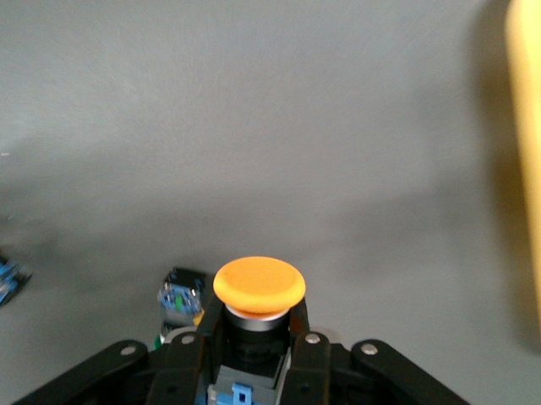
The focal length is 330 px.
[request] What distance is there between the spot at (288, 164) and the spot at (108, 217)?
(A) 11.9 centimetres
(B) 8.5 centimetres
(C) 23.7 centimetres
(D) 16.8 centimetres
[reply] D
[request] From the camera's point of view, is the spot at (320, 58) more than 60 centimetres away?
(A) No
(B) Yes
[reply] A
[request] Answer this for the image: the spot at (197, 338) closer to the camera than the spot at (415, 352)?
(A) No
(B) Yes
[reply] B
[request] Which would the camera see as farther away: the spot at (446, 263) or the spot at (347, 355)?
(A) the spot at (446, 263)
(B) the spot at (347, 355)
[reply] A
[request] What's the depth to the spot at (108, 217)?
(A) 19.7 centimetres
(B) 29.3 centimetres
[reply] B
[request] Tell me the distance from the viewpoint to the spot at (288, 164).
(A) 26.8 centimetres
(B) 15.0 centimetres
(C) 47.9 centimetres
[reply] A
[request] distance from the spot at (446, 263) to the spot at (197, 338)?
(A) 103.2 centimetres
(B) 12.2 centimetres
(C) 24.9 centimetres
(D) 50.7 centimetres
[reply] C
